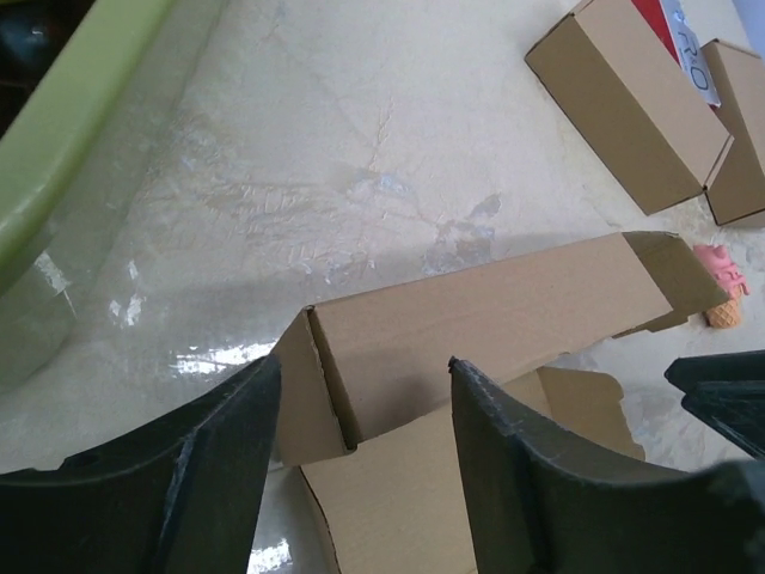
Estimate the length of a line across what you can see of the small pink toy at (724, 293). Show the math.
True size ≈ 7.1 cm
Opposite edges: (717, 246), (730, 326)
Size in the image = √((730 − 717)² + (326 − 246)²) = 81 px
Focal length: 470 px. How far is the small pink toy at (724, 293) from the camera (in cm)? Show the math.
Distance = focal length × true size ÷ size in the image = 470 × 7.1 ÷ 81 = 41.2 cm
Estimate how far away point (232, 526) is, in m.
0.101
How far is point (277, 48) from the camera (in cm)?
28.7
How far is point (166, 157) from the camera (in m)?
0.239
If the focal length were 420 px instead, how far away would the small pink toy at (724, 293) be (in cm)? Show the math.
Distance = focal length × true size ÷ size in the image = 420 × 7.1 ÷ 81 = 36.8 cm
